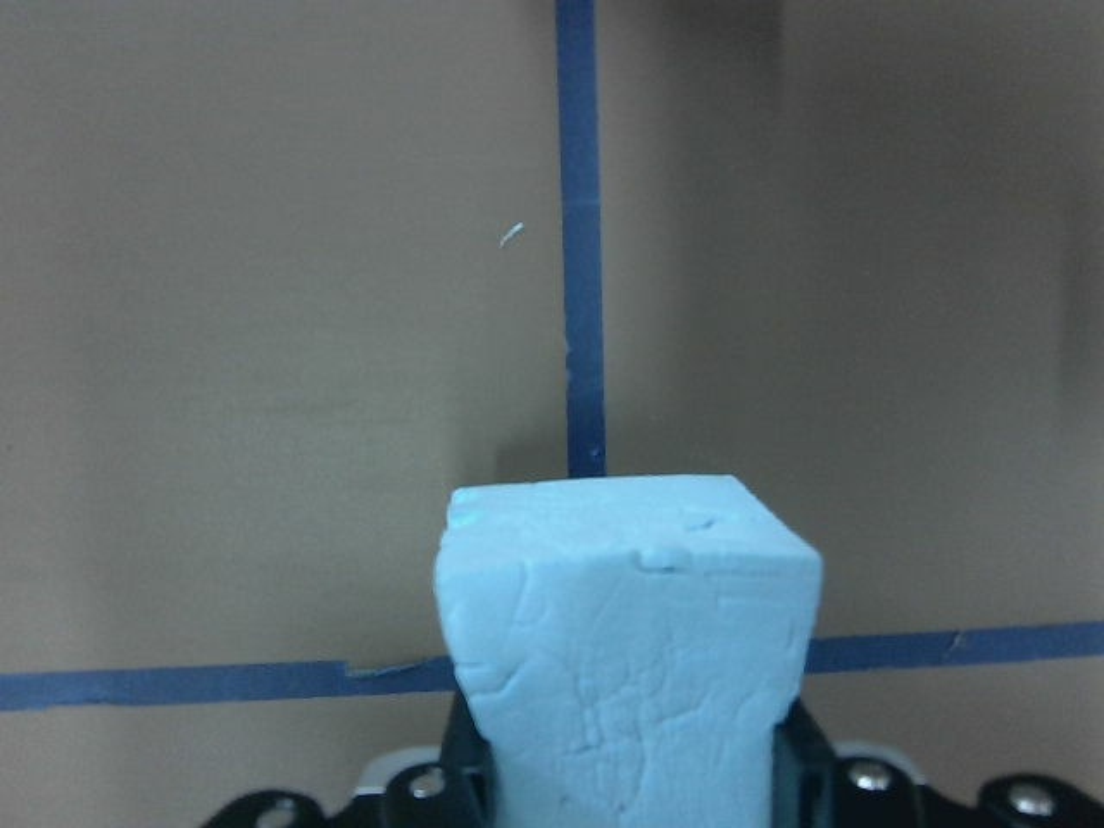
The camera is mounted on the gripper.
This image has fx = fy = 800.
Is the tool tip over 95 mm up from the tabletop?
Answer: No.
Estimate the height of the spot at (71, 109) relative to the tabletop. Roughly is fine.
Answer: Roughly 0 mm.
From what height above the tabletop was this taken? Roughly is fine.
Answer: Roughly 206 mm.
